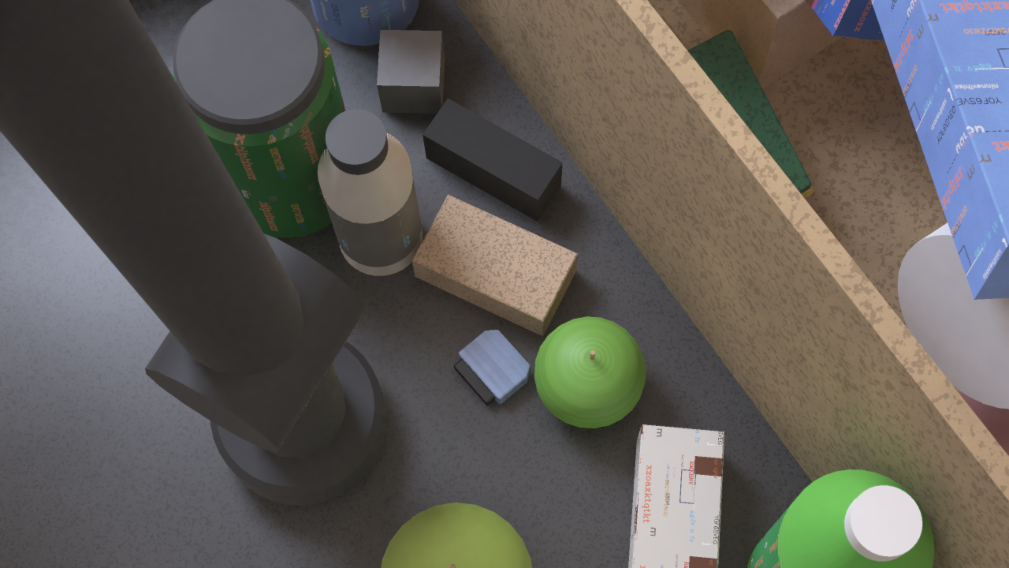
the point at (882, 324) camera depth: 24.9 inches.
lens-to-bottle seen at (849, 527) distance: 25.4 inches.
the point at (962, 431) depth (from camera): 24.3 inches.
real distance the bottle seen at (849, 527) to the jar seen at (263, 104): 13.3 inches.
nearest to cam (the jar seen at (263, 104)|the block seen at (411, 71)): The jar.
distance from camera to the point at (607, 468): 33.0 inches.
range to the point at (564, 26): 30.4 inches.
